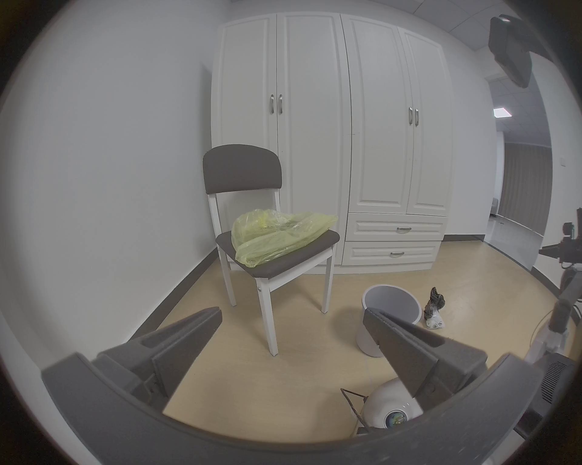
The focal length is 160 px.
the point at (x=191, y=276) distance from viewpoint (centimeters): 94.6
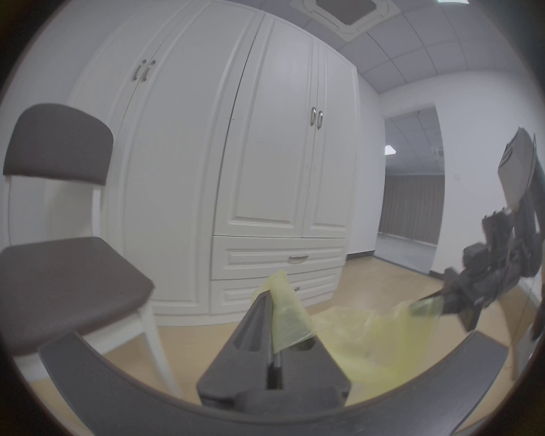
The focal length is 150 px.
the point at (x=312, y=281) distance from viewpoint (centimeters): 77.9
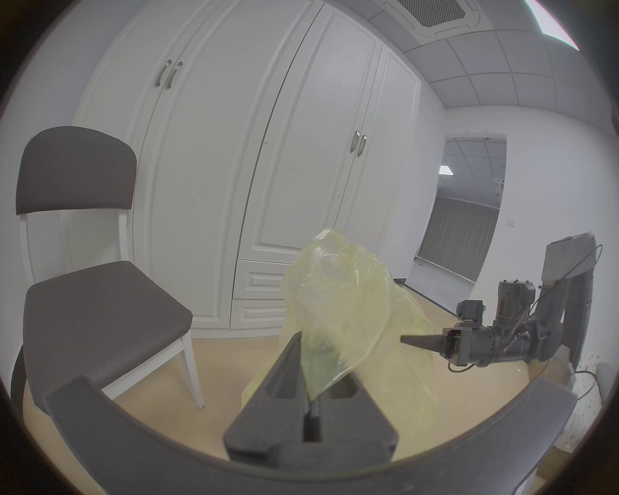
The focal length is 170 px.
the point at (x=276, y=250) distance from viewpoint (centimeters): 67.8
